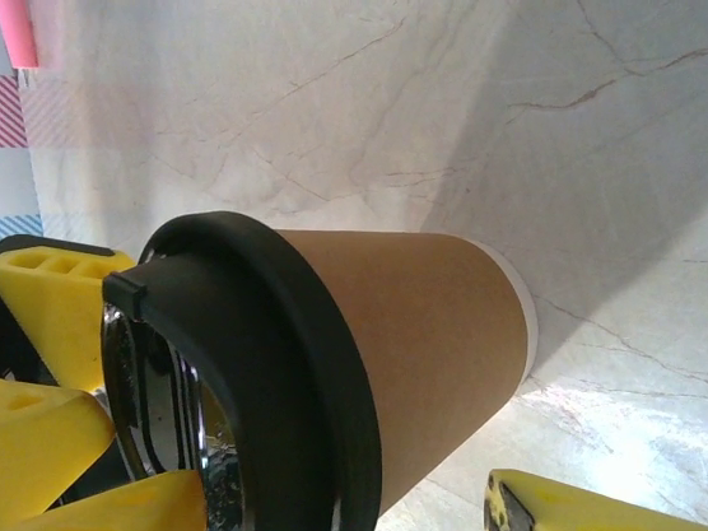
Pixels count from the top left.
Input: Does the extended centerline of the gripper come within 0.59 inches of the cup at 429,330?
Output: No.
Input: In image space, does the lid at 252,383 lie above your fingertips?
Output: Yes.
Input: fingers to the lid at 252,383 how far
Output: 1.2 inches.
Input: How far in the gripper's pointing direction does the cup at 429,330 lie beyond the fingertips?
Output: 1.2 inches.
